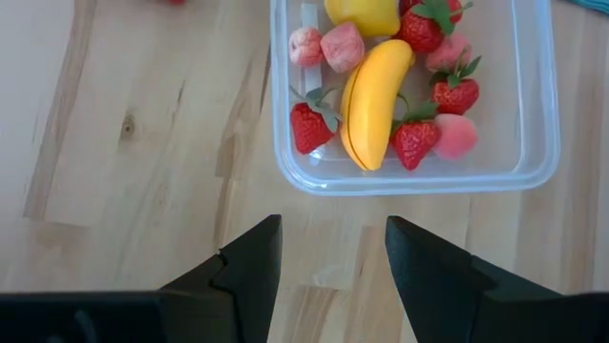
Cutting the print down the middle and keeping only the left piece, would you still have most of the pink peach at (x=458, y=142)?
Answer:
No
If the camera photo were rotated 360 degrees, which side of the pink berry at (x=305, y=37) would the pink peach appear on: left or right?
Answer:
Right
